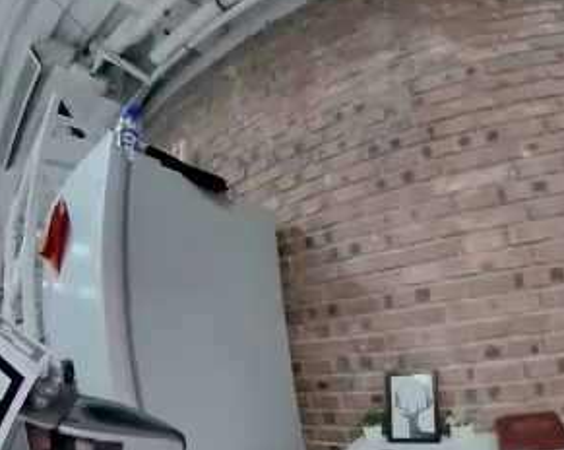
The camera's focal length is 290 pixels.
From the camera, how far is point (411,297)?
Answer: 737 millimeters.
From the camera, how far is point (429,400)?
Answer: 603 millimeters.
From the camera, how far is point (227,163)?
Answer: 1357 millimeters.
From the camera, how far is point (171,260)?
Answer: 656 millimeters.
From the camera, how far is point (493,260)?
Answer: 623 millimeters.
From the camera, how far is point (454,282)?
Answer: 674 millimeters.
